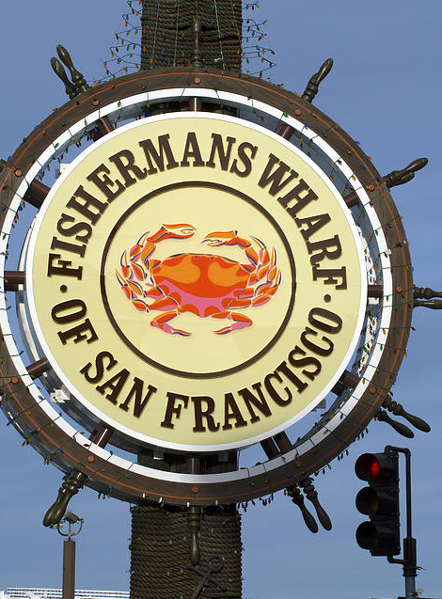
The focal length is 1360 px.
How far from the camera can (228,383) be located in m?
18.1

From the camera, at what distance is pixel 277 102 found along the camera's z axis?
18846 mm

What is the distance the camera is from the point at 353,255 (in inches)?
732

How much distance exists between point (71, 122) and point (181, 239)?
2170mm

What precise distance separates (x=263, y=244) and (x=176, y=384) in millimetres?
2264

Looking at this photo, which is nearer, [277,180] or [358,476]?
[358,476]

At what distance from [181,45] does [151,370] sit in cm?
484

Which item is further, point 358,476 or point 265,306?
point 265,306

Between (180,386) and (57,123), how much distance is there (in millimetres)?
3908

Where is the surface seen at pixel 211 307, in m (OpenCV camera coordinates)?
(-0.13, 0.11, 18.20)

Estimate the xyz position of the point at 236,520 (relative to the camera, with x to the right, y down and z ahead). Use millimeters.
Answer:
(200, 2846, 17630)

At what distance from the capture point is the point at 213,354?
712 inches

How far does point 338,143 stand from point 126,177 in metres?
3.01

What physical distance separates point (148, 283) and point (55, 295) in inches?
49.4

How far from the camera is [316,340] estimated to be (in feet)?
60.1

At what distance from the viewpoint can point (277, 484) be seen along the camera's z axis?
694 inches

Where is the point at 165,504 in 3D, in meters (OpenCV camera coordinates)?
(-0.70, 2.62, 17.48)

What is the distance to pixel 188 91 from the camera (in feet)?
61.0

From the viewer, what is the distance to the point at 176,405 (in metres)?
17.8

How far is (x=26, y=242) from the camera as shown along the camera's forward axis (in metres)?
18.0
